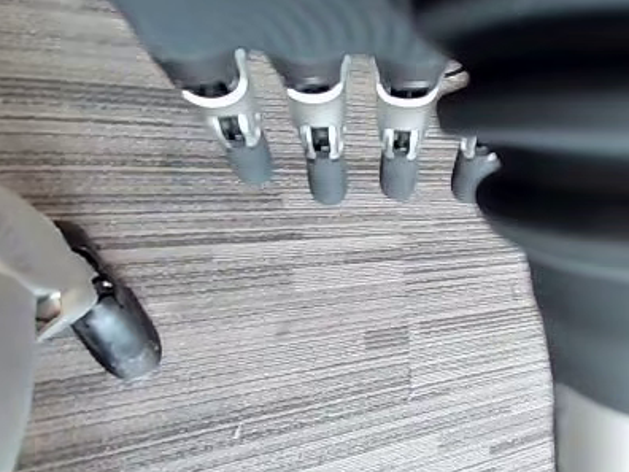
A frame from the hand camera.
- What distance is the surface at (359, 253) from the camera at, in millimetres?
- It's roughly 641mm from the lens.
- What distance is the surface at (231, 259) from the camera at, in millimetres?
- It's roughly 588mm from the lens.
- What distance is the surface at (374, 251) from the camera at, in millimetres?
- It's roughly 648mm from the lens.
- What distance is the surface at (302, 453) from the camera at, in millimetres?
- It's roughly 618mm from the lens.
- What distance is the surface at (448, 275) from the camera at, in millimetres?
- It's roughly 688mm from the lens.
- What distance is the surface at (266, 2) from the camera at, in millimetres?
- It's roughly 76mm from the lens.
